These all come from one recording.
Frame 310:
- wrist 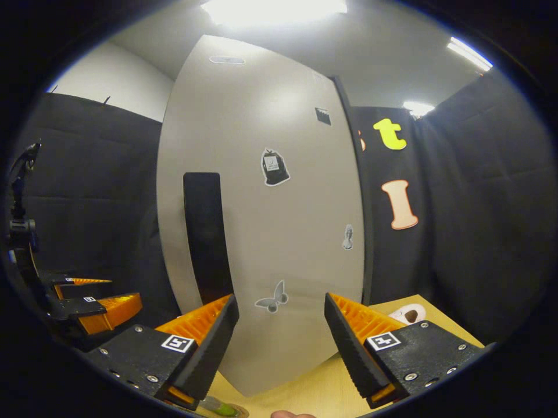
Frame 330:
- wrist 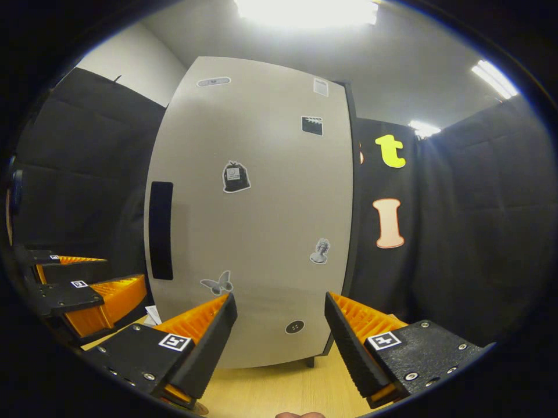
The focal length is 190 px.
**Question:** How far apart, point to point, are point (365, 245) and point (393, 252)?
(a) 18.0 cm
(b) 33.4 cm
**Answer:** a

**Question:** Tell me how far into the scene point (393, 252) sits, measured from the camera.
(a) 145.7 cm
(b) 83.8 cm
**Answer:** b

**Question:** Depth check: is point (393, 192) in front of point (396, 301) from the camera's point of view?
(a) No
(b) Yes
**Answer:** a

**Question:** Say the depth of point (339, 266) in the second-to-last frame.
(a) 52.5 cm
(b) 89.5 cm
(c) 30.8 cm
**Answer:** c

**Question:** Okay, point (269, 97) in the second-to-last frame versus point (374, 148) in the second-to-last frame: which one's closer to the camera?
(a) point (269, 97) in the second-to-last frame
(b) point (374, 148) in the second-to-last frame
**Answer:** a

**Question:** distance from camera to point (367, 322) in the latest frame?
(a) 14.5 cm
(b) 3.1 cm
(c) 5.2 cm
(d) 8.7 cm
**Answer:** d

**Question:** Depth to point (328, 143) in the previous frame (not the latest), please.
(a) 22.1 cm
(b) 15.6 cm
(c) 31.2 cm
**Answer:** c

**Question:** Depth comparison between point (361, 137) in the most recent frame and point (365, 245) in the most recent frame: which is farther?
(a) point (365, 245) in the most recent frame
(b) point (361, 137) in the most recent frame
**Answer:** b

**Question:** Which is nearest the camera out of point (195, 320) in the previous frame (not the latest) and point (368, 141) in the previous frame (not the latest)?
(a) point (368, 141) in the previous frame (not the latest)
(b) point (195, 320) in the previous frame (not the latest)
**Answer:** b

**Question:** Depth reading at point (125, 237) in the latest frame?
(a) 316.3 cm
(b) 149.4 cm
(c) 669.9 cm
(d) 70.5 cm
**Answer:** d

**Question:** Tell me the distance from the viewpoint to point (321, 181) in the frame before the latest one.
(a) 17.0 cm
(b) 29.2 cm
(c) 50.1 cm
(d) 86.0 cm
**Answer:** b

